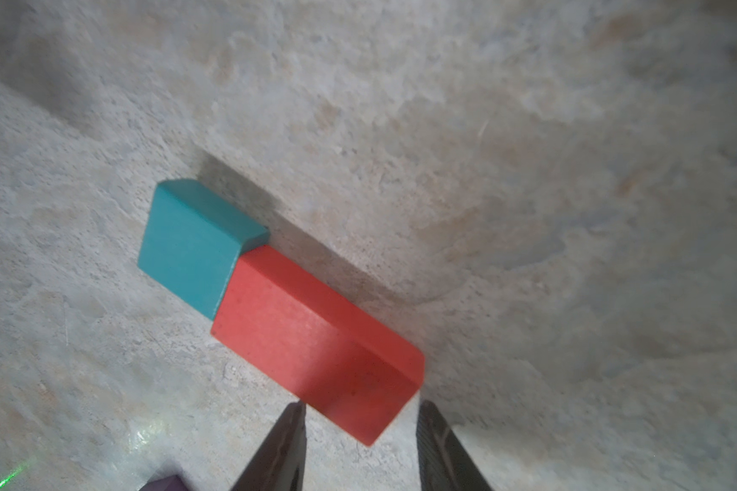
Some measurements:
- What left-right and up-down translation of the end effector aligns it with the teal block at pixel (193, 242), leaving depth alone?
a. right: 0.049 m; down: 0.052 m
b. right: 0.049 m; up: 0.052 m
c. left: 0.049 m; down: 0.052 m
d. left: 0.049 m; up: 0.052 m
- d
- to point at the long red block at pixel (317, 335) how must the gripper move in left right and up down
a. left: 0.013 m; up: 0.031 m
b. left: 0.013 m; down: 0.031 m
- a
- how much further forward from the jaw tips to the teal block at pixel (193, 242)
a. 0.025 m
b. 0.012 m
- b
